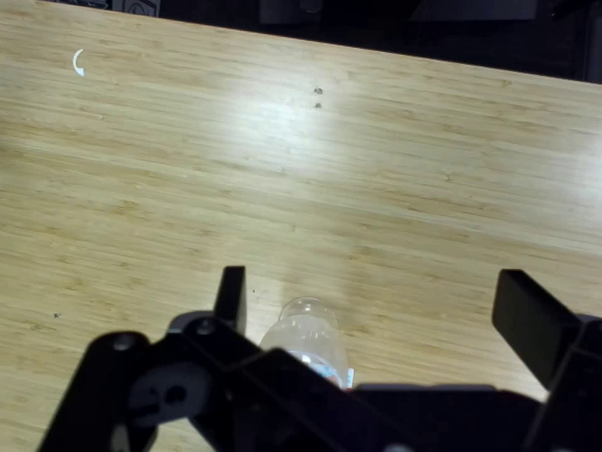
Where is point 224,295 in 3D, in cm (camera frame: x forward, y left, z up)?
(13.0, 2.2, -2.0)

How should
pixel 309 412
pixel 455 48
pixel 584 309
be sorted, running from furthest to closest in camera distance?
1. pixel 455 48
2. pixel 584 309
3. pixel 309 412

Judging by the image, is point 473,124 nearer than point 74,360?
Yes

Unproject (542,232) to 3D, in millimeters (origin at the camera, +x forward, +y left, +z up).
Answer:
(468, -242, -7)

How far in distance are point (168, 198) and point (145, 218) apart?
0.120 feet

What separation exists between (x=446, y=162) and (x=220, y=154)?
0.756 feet

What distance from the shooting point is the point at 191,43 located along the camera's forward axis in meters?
0.463

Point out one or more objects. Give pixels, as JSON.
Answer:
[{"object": "glass", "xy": [308, 336]}]

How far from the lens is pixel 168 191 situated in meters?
0.496

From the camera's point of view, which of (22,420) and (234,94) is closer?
(234,94)

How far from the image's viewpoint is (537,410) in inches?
3.54

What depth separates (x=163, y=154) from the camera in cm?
48.8

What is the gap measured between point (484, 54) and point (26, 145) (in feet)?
3.575

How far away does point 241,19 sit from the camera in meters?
1.208

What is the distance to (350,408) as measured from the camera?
0.081 meters

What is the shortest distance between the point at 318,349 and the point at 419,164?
8.37 inches

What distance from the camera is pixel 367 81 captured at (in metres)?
0.455

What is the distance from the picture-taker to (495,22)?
117.0 cm
